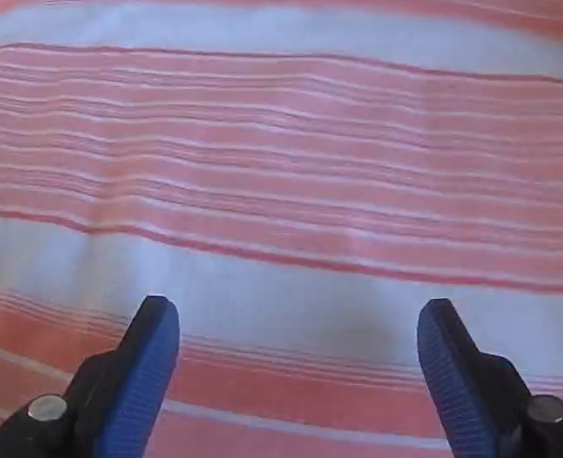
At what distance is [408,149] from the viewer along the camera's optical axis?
0.16 meters

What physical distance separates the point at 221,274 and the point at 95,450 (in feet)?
0.26

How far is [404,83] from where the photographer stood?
174 millimetres

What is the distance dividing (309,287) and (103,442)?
0.259 ft

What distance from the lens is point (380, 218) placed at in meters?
0.15

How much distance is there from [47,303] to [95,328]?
0.02m

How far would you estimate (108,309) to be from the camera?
0.14m

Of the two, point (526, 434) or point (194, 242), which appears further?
point (194, 242)

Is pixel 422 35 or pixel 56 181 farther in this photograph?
pixel 422 35

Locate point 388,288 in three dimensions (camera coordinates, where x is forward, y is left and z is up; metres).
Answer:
(0.140, -0.029, -0.017)

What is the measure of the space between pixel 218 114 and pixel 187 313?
7.0cm

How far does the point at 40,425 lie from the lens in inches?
2.86

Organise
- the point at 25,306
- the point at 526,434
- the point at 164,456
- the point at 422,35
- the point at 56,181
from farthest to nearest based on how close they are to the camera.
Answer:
1. the point at 422,35
2. the point at 56,181
3. the point at 25,306
4. the point at 164,456
5. the point at 526,434

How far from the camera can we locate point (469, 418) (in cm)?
8.1

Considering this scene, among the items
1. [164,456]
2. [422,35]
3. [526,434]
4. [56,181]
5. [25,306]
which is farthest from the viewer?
[422,35]

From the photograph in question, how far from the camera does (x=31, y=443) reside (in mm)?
69

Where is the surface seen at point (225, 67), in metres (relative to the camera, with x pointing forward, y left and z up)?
(0.184, 0.021, 0.059)

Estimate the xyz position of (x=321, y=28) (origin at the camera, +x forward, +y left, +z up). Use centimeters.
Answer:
(19.1, -1.6, 7.7)

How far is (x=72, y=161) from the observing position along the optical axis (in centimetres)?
16.8

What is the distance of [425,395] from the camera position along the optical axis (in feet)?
0.41

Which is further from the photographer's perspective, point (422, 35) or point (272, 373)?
point (422, 35)

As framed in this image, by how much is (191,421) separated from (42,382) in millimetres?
44
